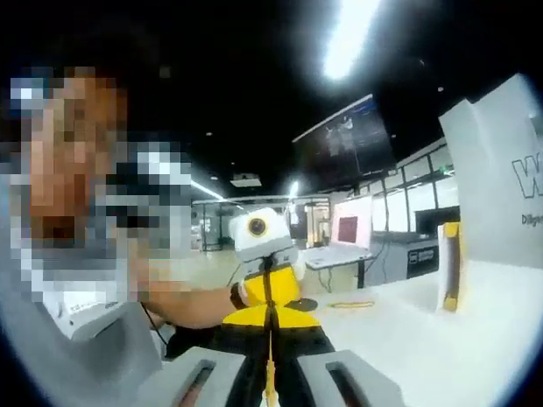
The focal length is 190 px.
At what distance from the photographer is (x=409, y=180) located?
3279 mm

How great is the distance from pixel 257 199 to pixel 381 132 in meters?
4.109

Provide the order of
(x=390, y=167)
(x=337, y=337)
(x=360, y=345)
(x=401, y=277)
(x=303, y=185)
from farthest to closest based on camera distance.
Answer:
(x=401, y=277), (x=303, y=185), (x=390, y=167), (x=337, y=337), (x=360, y=345)

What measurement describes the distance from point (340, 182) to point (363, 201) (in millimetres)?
136

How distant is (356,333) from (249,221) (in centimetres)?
36.1

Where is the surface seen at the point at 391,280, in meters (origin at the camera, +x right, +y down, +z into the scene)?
(1.552, 0.963, 1.869)

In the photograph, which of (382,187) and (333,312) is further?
(382,187)

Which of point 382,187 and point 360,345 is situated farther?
point 382,187

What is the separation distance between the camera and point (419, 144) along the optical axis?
2732mm

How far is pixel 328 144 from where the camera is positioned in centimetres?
82.4

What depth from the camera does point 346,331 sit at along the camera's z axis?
33.4 centimetres

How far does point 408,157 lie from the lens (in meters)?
3.224

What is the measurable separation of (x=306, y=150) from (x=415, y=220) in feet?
11.364

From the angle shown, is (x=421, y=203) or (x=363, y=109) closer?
(x=363, y=109)

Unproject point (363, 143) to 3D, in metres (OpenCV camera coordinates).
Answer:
(0.367, -0.251, 0.655)

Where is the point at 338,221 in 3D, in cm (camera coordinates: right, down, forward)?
(34.1, 8.6, 89.5)

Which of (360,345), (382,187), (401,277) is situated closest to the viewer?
(360,345)

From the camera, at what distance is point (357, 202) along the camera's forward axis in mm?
760

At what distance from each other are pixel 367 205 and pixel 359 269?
1.092 feet

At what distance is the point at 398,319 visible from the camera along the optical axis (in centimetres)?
31.6

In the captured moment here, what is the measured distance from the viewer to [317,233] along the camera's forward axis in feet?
14.372

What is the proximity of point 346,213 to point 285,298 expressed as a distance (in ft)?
2.568

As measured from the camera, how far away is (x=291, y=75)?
1800 millimetres
